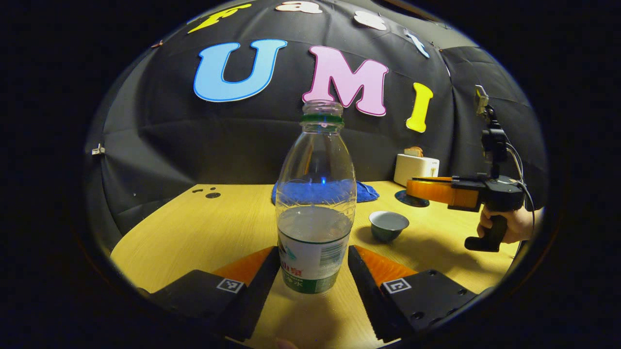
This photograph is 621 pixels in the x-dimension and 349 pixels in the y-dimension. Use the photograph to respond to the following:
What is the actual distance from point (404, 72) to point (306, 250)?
859mm

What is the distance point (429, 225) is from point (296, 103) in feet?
1.926

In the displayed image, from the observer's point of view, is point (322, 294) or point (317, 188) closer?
point (317, 188)

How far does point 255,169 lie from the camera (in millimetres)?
564

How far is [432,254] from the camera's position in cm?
21.0

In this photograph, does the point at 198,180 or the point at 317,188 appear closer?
the point at 317,188

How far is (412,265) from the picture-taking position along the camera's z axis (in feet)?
0.635

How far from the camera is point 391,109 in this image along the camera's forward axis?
56.5 centimetres

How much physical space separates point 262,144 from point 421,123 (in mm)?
763

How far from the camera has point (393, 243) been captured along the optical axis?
0.888 feet

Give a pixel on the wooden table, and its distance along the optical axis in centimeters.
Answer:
[194, 232], 24.7 centimeters

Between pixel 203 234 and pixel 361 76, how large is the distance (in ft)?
2.465

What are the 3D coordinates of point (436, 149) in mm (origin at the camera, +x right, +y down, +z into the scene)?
(726, -189, 708)

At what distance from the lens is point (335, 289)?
163mm

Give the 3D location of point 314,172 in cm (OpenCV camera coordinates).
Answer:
(0.0, -0.3, 9.9)

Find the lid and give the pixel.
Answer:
(411,199)

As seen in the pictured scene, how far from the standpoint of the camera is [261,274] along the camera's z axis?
0.093 m

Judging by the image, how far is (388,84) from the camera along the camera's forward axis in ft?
1.662

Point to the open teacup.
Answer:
(389, 225)

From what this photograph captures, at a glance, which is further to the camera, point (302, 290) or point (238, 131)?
point (238, 131)
